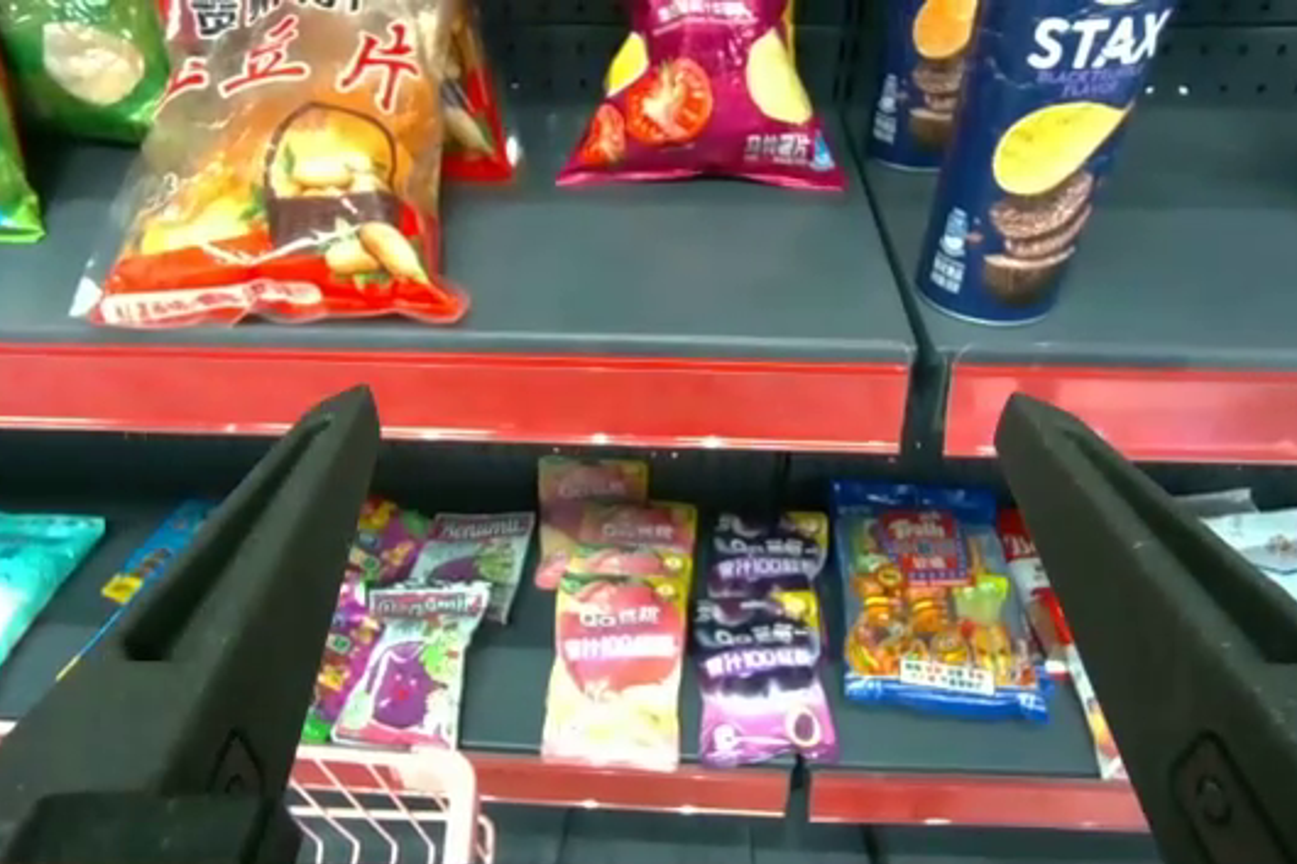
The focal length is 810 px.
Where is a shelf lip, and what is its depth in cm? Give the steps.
Location: (1239, 417)
Endpoints: (1180, 462), (1182, 369)
Apparent span = √((1182 - 1180)² + (462 - 369)²) = 93 px
Physical span ≈ 4.1 cm
Depth = focal length · physical span / apparent span = 810 · 4.1 / 93 = 35.7 cm
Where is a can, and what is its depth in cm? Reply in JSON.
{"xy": [1065, 50], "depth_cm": 28.6}
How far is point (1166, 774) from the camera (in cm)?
8.8
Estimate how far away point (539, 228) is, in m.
0.436
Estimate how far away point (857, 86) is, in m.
0.538
